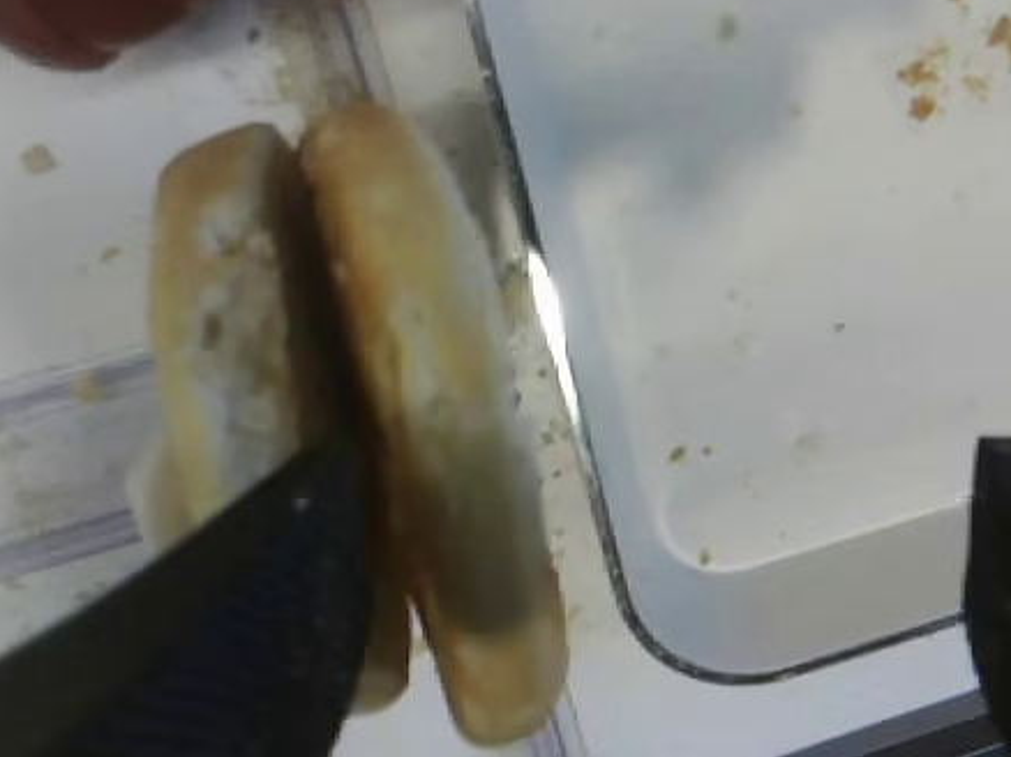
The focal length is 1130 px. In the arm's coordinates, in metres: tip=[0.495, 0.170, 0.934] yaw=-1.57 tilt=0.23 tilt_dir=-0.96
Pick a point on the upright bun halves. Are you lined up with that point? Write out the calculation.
Upright bun halves: at (418, 409)
Spot straight below the gripper: (561, 280)
Error right in the picture ~ -0.026 m
Error up in the picture ~ 0.011 m, after correcting for the viewing angle (in raw pixels, the point is below the landing spot)
Picture right, in the arm's axes = (cos(yaw), sin(yaw)) = (cos(-1.57), sin(-1.57)) = (0.001, -1.000)
Picture up, in the arm's axes = (-sin(yaw), cos(yaw)) = (1.000, 0.001)
Move = error right * picture right + error up * picture up = -0.026 * (0.001, -1.000) + 0.011 * (1.000, 0.001) = (0.011, 0.026) m
New position = tip + move = (0.495, 0.170) + (0.011, 0.026) = (0.506, 0.196) m
Length of the move = sqrt(0.011**2 + 0.026**2) = 0.028 m
Lined up (within 0.02 m)? 0.028 >= 0.02, so no
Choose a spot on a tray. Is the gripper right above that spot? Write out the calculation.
Tray: at (845, 594)
Spot straight below the gripper: (561, 280)
Error right in the picture ~ 0.057 m
Error up in the picture ~ -0.069 m
Picture right, in the arm's axes = (cos(yaw), sin(yaw)) = (cos(-1.57), sin(-1.57)) = (0.001, -1.000)
Picture up, in the arm's axes = (-sin(yaw), cos(yaw)) = (1.000, 0.001)
Move = error right * picture right + error up * picture up = 0.057 * (0.001, -1.000) + (-0.069) * (1.000, 0.001) = (-0.069, -0.057) m
New position = tip + move = (0.495, 0.170) + (-0.069, -0.057) = (0.426, 0.113) m
Length of the move = sqrt((-0.069)**2 + (-0.057)**2) = 0.089 m
Lined up (within 0.02 m)? 0.089 >= 0.02, so no
